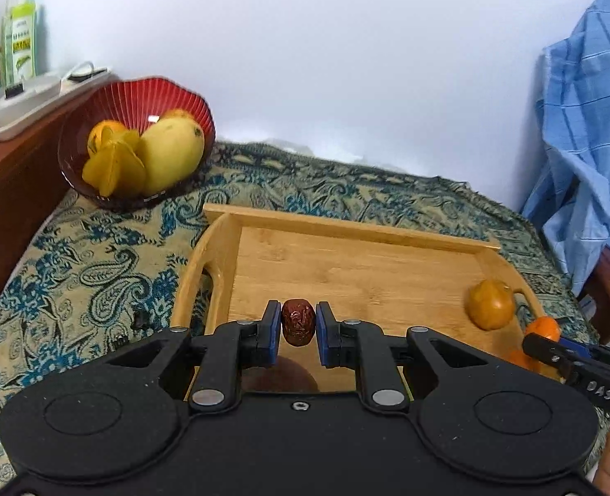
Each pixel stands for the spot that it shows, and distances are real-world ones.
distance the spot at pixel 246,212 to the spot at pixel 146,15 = 0.45 m
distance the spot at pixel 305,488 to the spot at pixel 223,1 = 0.59 m
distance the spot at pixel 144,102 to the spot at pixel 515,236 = 0.66 m
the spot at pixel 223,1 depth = 0.39 m
